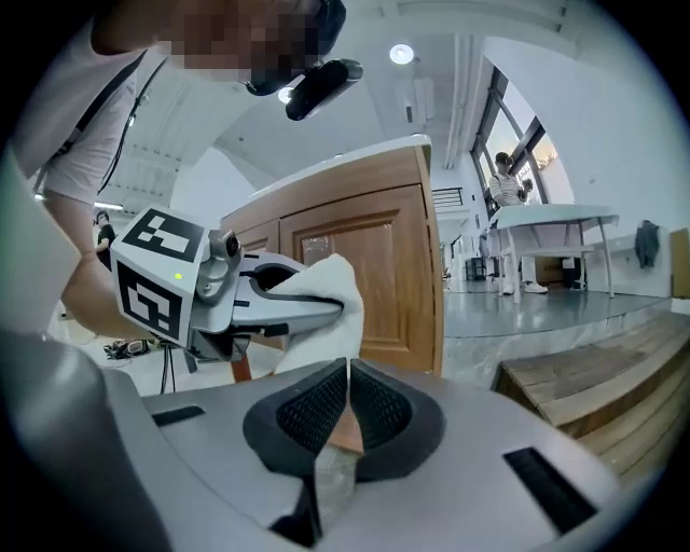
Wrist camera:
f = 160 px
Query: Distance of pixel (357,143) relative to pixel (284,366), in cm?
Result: Approximately 776cm
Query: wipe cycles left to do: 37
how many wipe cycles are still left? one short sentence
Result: There are 37 wipe cycles left to do.
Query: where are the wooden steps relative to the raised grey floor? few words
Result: next to it, in front
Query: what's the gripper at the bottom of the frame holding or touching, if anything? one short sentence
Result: It appears to be holding a piece of whitish cloth between its black jaws.
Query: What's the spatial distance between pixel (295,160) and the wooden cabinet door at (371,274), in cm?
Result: Approximately 846cm
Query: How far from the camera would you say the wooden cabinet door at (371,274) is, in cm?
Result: Approximately 25cm
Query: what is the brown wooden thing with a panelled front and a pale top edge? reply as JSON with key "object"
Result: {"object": "cabinet"}
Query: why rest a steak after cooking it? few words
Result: so it keeps its juices
